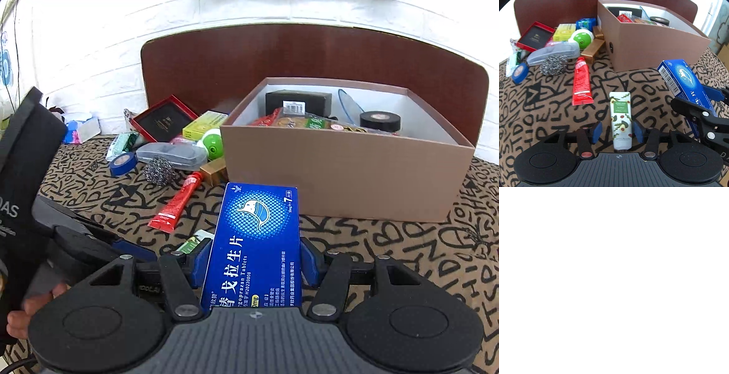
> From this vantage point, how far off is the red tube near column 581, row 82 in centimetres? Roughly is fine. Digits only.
20
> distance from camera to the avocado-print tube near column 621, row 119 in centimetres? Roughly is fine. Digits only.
16
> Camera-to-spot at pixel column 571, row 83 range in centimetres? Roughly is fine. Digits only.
20
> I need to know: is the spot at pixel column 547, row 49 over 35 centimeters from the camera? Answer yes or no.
No.
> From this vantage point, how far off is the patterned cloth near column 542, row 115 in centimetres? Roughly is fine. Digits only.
16
